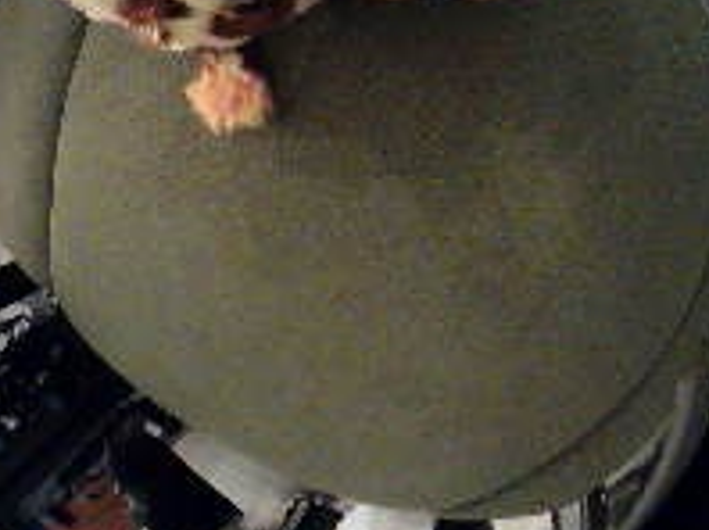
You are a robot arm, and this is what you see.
Please report the distance between the lens and point column 170, row 306. In centimeters, please.
14.9 centimetres
Please report the distance between the lens and point column 381, row 410. In centimeters, please.
17.1 centimetres
Please report the distance between the lens and point column 155, row 248. In centimeters, please.
13.0 centimetres
Please report the distance between the lens and point column 198, row 392. In centimeters, please.
19.1 centimetres
Please report the distance between the lens and point column 445, row 306. In centimeters, please.
13.2 centimetres
Please report the distance between the lens and point column 427, row 51. In centimeters, please.
8.2 centimetres
From the camera, how far is point column 198, row 130? In centimeters, please.
9.7 centimetres
